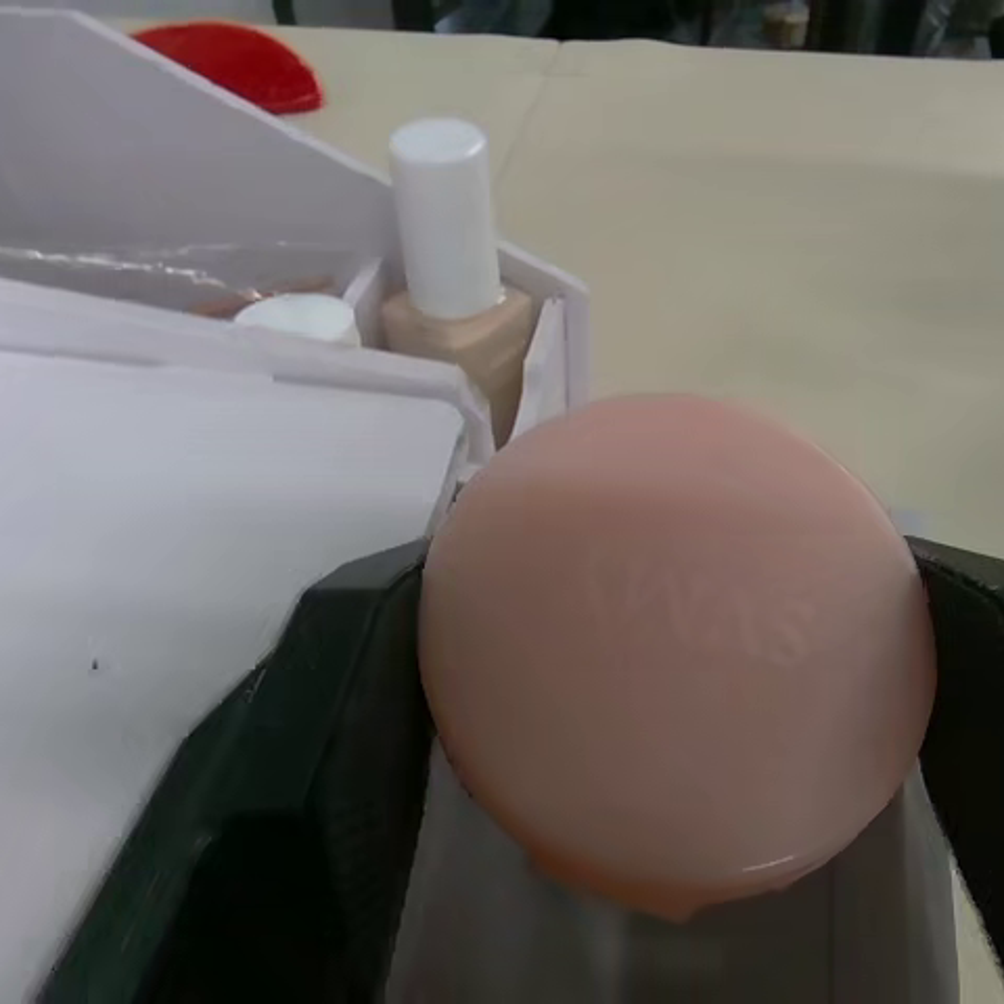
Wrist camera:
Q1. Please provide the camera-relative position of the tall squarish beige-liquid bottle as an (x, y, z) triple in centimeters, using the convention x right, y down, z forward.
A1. (-3.5, -4.8, 21.6)

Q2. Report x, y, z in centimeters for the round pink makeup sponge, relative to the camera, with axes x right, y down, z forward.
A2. (0.9, 1.6, 8.2)

